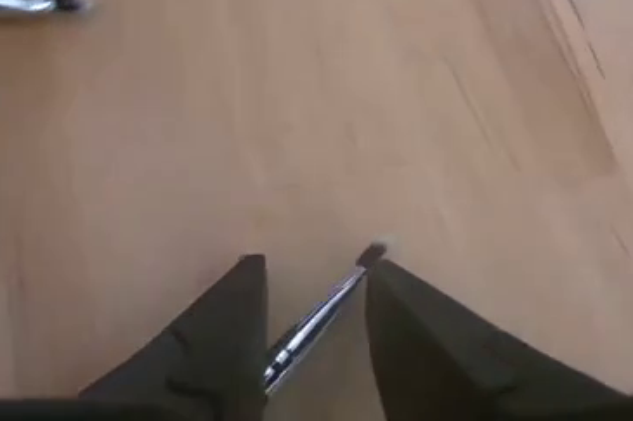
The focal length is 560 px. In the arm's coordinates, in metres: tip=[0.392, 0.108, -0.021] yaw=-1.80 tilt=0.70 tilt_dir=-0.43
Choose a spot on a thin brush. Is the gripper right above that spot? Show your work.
Thin brush: pixel (323, 317)
Spot straight below the gripper: (321, 282)
Error right in the image ~ -0.002 m
Error up in the image ~ -0.007 m
Image right, in the arm's axes = (cos(yaw), sin(yaw)) = (cos(-1.80), sin(-1.80)) = (-0.227, -0.974)
Image up, in the arm's axes = (-sin(yaw), cos(yaw)) = (0.974, -0.227)
Move = error right * image right + error up * image up = -0.002 * (-0.227, -0.974) + (-0.007) * (0.974, -0.227) = (-0.006, 0.004) m
New position = tip + move = (0.392, 0.108) + (-0.006, 0.004) = (0.386, 0.112) m
Distance to move = sqrt((-0.006)**2 + 0.004**2) = 0.007 m
Lined up (within 0.02 m)? 0.007 < 0.02, so yes
